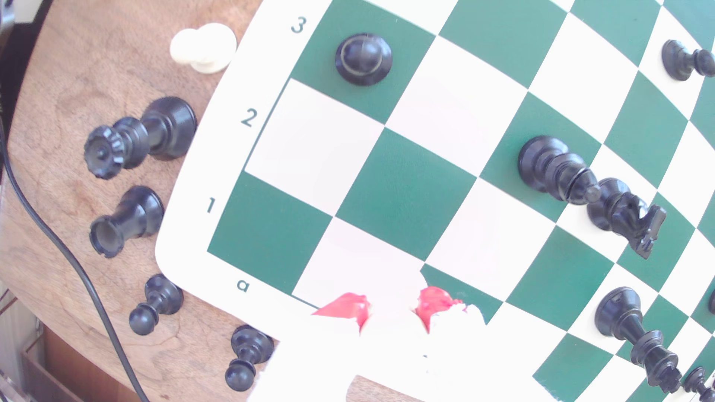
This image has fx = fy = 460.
Question: Nearer to camera: the point at <565, 302>, or the point at <183, 131>? Reply in plain English.
Answer: It's the point at <183, 131>.

Question: The point at <228, 236> is less than 20 centimeters from camera, true? Answer yes or no.
Answer: yes

Question: Find the distance between the point at <214, 72> and the point at <183, 131>. No need to be exact. Reply in plain English.
Answer: That's roughly 2 centimeters.

Question: How far does the point at <228, 236> sit from the point at <565, 302>? No need to be exact. Reply in plain English.
Answer: Roughly 14 centimeters.

